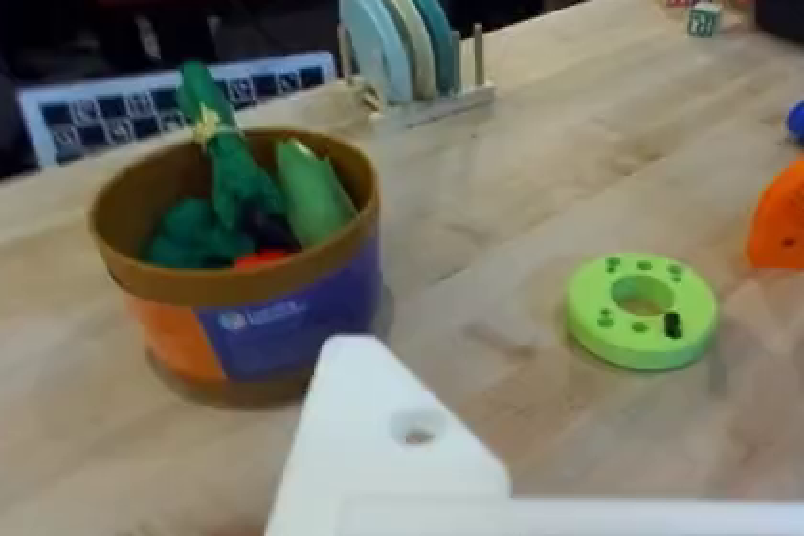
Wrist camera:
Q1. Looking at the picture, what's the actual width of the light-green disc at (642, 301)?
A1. approx. 8.6 cm

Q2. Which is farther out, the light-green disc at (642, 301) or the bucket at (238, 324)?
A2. the light-green disc

